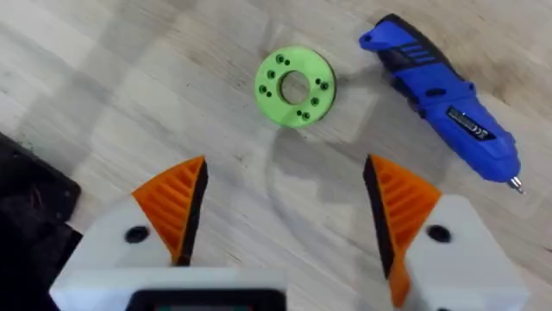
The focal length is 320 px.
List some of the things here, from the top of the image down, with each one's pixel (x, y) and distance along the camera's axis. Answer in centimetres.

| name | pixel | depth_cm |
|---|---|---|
| black plastic part | [393, 60] | 31.4 |
| blue electric screwdriver | [420, 71] | 30.6 |
| green ring disc | [270, 73] | 35.7 |
| black plastic part | [434, 92] | 30.6 |
| black plastic part | [21, 172] | 44.3 |

